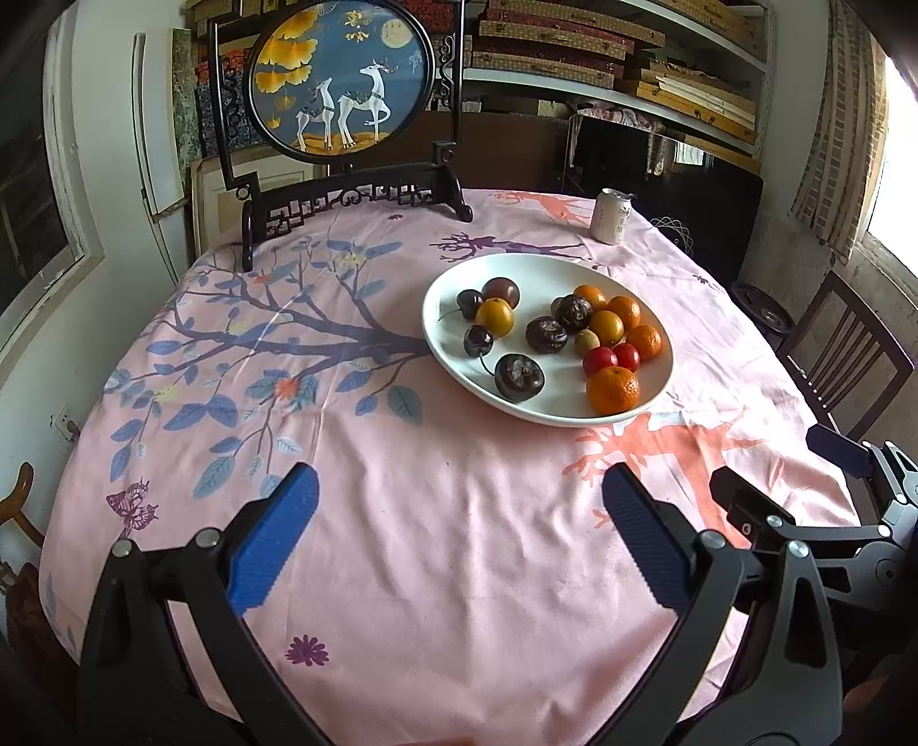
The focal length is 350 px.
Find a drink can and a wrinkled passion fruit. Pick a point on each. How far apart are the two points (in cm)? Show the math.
Drink can: pixel (613, 205), depth ≈ 50.9 cm
Wrinkled passion fruit: pixel (517, 374), depth ≈ 28.0 cm
Gap across the image ≈ 34.6 cm
Depth gap = 50.9 - 28.0 = 22.9 cm
Total distance = sqrt(gap across the image^2 + depth gap^2) = sqrt(34.6^2 + 22.9^2) = 41.5 cm
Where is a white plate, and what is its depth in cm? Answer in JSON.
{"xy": [543, 278], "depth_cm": 41.6}
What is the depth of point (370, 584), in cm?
18.4
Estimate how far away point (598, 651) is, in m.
0.151
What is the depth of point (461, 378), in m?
0.265
